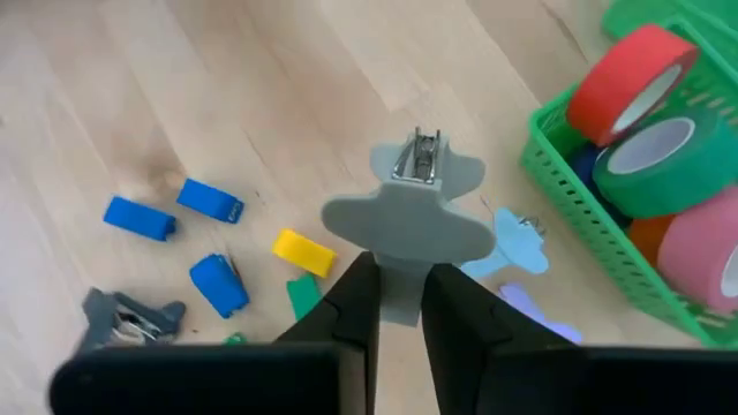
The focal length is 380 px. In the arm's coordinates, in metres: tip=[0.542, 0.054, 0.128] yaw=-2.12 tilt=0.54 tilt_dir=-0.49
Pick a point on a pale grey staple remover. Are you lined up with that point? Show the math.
Pale grey staple remover: at (406, 228)
Where the gripper would land: (403, 271)
Error right in the picture ~ -0.001 m
Error up in the picture ~ 0.010 m
Picture right, in the arm's axes = (cos(yaw), sin(yaw)) = (cos(-2.12), sin(-2.12)) = (-0.522, -0.853)
Picture up, in the arm's axes = (-sin(yaw), cos(yaw)) = (0.853, -0.522)
Move = error right * picture right + error up * picture up = -0.001 * (-0.522, -0.853) + 0.010 * (0.853, -0.522) = (0.009, -0.004) m
Goal = tip + move = (0.542, 0.054) + (0.009, -0.004) = (0.551, 0.050) m
Distance to move = sqrt(0.009**2 + (-0.004)**2) = 0.010 m
Lined up (within 0.02 m)? 0.010 < 0.02, so yes
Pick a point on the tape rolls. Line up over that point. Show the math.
Tape rolls: at (648, 131)
Where the gripper would land: (403, 271)
Error right in the picture ~ 0.142 m
Error up in the picture ~ 0.078 m
Picture right, in the arm's axes = (cos(yaw), sin(yaw)) = (cos(-2.12), sin(-2.12)) = (-0.522, -0.853)
Picture up, in the arm's axes = (-sin(yaw), cos(yaw)) = (0.853, -0.522)
Move = error right * picture right + error up * picture up = 0.142 * (-0.522, -0.853) + 0.078 * (0.853, -0.522) = (-0.008, -0.162) m
Goal = tip + move = (0.542, 0.054) + (-0.008, -0.162) = (0.534, -0.108) m
Distance to move = sqrt((-0.008)**2 + (-0.162)**2) = 0.162 m
Lined up before moving (within 0.02 m)? 0.162 >= 0.02, so no
